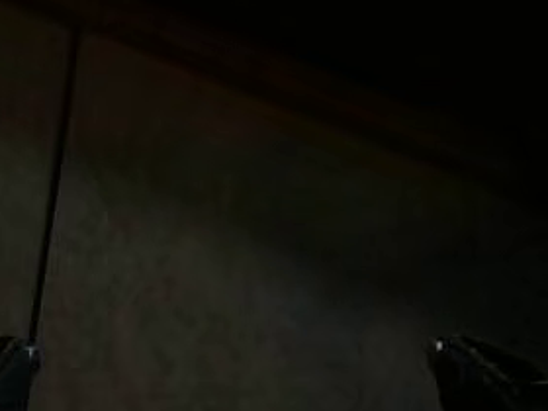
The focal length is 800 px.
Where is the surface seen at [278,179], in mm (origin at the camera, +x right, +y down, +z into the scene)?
(1, -6, 199)

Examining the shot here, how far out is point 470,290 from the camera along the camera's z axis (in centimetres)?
19.8

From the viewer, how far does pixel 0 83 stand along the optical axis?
211 mm

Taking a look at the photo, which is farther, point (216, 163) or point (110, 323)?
point (110, 323)

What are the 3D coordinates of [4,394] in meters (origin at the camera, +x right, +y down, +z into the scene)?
(-0.032, 0.023, 0.092)

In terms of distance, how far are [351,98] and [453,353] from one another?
3.42 inches

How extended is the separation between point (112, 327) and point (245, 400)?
0.151 feet

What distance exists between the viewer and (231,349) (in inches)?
8.99

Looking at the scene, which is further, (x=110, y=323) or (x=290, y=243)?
(x=110, y=323)

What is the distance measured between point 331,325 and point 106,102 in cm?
8.3

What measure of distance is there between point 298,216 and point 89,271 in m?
0.069

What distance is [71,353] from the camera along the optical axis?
0.250 metres

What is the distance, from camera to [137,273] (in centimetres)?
22.6

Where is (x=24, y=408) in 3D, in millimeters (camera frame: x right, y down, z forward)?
(-33, 27, 101)

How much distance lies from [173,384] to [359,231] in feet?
0.272

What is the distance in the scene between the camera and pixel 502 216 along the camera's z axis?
18.8 cm

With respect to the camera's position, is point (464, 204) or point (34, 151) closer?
point (464, 204)

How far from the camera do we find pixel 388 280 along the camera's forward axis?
0.203 meters

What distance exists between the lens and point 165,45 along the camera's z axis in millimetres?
192

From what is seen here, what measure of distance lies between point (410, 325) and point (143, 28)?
0.326 feet

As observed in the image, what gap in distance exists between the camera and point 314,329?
0.711ft
